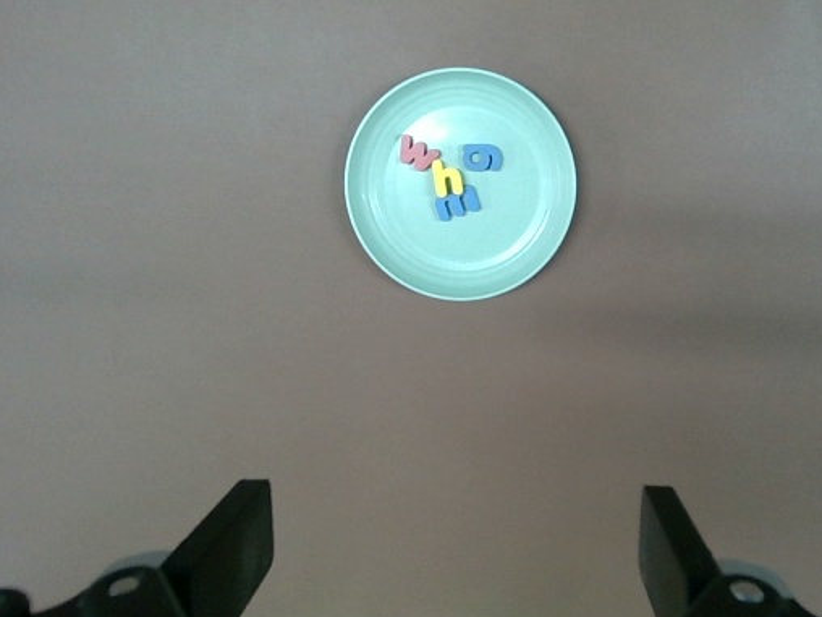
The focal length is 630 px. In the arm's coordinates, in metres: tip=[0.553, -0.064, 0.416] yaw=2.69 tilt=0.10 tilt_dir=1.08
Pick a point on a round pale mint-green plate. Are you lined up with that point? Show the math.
Round pale mint-green plate: at (479, 255)
Where the gripper would land: (487, 260)
Offset right in the picture ≈ -0.007 m
Offset up in the picture ≈ 0.005 m
Picture right, in the arm's axes = (cos(yaw), sin(yaw)) = (cos(2.69), sin(2.69)) = (-0.900, 0.436)
Picture up, in the arm's axes = (-sin(yaw), cos(yaw)) = (-0.436, -0.900)
Move = offset right × picture right + offset up × picture up = -0.007 × (-0.900, 0.436) + 0.005 × (-0.436, -0.900) = (0.004, -0.008) m
New position = tip + move = (0.553, -0.064) + (0.004, -0.008) = (0.557, -0.072) m
Length of the move = √(0.004² + (-0.008)²) = 0.009 m
Lined up (within 0.02 m)? 0.009 < 0.02, so yes
